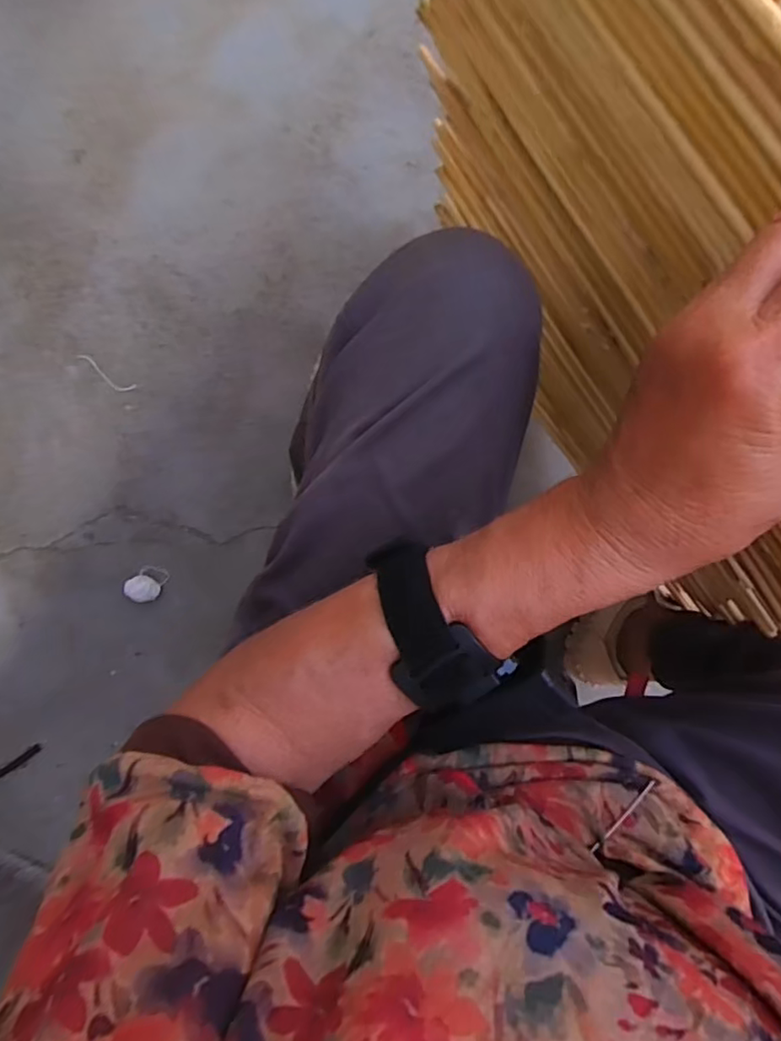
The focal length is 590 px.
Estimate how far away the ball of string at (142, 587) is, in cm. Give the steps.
Opposite edges: (122, 589), (161, 589)
Real span ≈ 4.9 cm
Span in the image = 161 − 122 = 39 px
Distance from the camera = focal length × real span / span in the image = 590 × 4.9 / 39 = 74.1 cm
